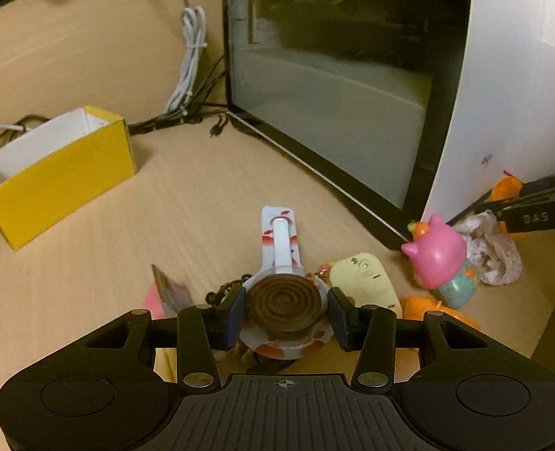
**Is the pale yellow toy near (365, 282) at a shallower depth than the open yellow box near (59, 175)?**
yes

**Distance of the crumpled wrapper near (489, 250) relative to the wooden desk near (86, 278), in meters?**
0.344 m

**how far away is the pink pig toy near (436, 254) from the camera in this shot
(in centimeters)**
18.0 cm

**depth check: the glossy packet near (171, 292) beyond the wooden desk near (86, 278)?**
no

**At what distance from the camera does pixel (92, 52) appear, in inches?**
12.9 in

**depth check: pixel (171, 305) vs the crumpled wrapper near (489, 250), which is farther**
the crumpled wrapper near (489, 250)

